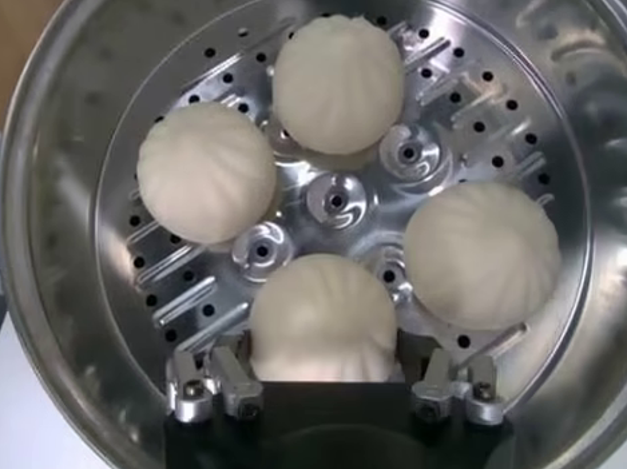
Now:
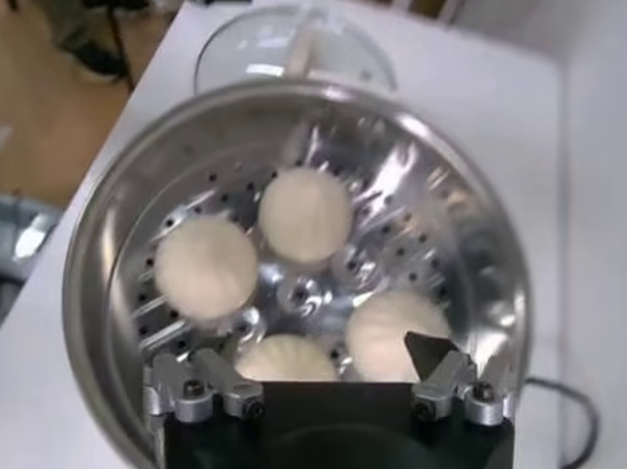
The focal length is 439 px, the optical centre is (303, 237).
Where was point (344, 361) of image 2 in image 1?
[400, 287]
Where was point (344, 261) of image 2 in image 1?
[396, 147]
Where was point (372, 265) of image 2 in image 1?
[437, 150]
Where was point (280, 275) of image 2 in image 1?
[308, 176]
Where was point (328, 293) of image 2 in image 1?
[375, 194]
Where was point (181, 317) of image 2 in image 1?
[184, 241]
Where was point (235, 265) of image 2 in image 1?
[239, 167]
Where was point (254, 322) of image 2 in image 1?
[278, 242]
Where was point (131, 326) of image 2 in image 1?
[125, 259]
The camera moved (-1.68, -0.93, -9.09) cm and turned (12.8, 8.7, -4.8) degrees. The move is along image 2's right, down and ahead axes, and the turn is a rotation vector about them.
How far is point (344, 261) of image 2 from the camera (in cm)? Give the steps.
In image 1: (396, 147)
Lens distortion: small
With the camera's turn undone = (396, 147) rotated by (-12.8, -8.7, 4.8) degrees = (330, 252)
Shift in x = 330 - 344 = -14 px
Pixels from centre = 330 - 303 = 27 px
Depth = (focal length * move right - pixels from centre * move ahead) / shift = (439 * (-1.68) - 27 * (-9.09)) / (-14) = (-737.52 - (-245.43)) / (-14) = -492.09 / (-14) = 35.1 cm
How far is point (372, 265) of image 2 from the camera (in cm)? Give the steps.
In image 1: (437, 150)
Lens distortion: small
With the camera's turn undone = (437, 150) rotated by (-12.8, -8.7, 4.8) degrees = (368, 259)
Shift in y = 259 - 265 = -6 px, too small to triangulate
Estimated depth ~ 35.8 cm
